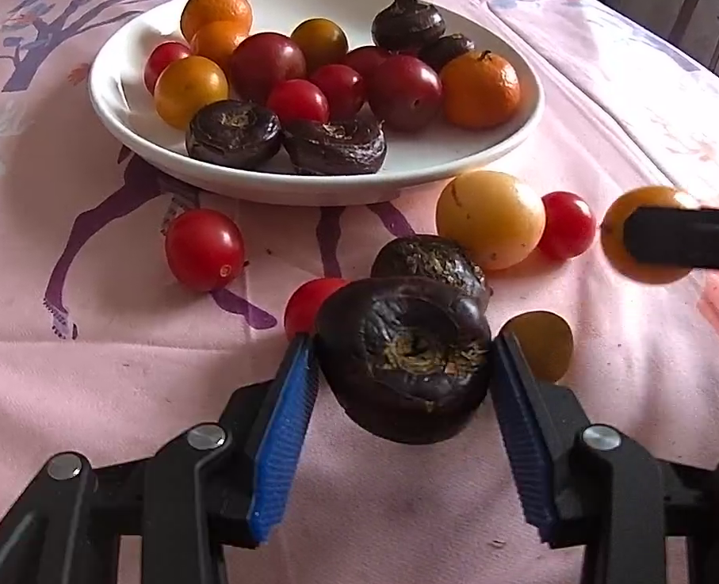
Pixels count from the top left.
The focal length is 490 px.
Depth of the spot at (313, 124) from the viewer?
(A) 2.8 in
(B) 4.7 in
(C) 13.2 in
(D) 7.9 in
D
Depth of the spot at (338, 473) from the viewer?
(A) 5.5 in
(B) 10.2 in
A
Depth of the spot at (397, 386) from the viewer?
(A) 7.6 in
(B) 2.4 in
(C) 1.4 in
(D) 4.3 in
D
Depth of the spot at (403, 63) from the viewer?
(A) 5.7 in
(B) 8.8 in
B
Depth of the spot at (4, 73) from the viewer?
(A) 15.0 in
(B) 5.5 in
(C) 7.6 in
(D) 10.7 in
D
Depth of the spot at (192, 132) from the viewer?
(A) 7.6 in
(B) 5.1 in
A
